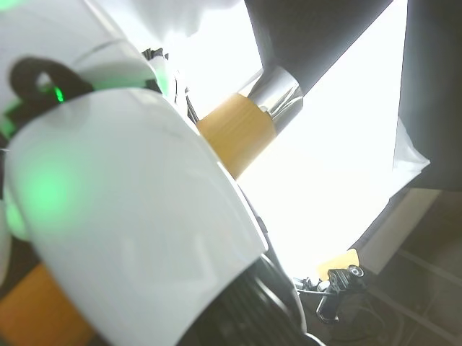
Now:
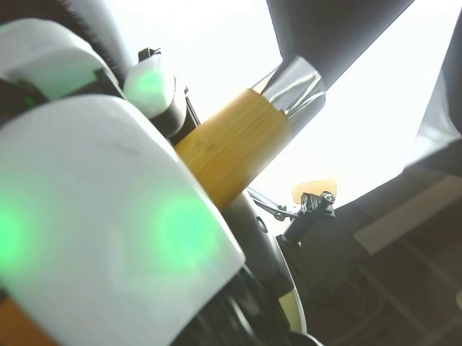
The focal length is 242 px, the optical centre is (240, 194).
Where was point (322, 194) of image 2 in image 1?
[348, 269]
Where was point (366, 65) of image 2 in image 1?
[342, 133]
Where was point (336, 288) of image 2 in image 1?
[354, 318]
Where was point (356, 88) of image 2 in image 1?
[338, 152]
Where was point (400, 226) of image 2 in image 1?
[393, 239]
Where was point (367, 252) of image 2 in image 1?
[374, 274]
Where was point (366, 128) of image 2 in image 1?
[353, 179]
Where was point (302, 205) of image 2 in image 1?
[331, 283]
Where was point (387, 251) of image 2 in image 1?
[389, 265]
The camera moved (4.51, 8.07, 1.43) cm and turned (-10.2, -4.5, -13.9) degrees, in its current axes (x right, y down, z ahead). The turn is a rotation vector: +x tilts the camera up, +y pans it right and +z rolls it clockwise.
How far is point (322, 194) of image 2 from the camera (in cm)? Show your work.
Match in image 1: (348, 269)
Lens distortion: small
Without the rotation = (348, 269) rotated by (10.2, 4.5, 13.9) degrees = (350, 251)
Parallax in y = 251 − 194 = 57 px
Pixels from centre = 251 − 194 = 57 px
Depth = (focal length × move down − pixels from centre × move ahead) ÷ parallax = (242 × 8.07 − 57 × 1.43) ÷ 57 = (1952.94 − 81.51) ÷ 57 = 1871.43 ÷ 57 = 32.8 cm
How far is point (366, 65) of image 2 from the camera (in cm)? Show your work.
Match in image 1: (342, 133)
Lens distortion: too large to triangulate
Estimated depth ≈ 39.3 cm
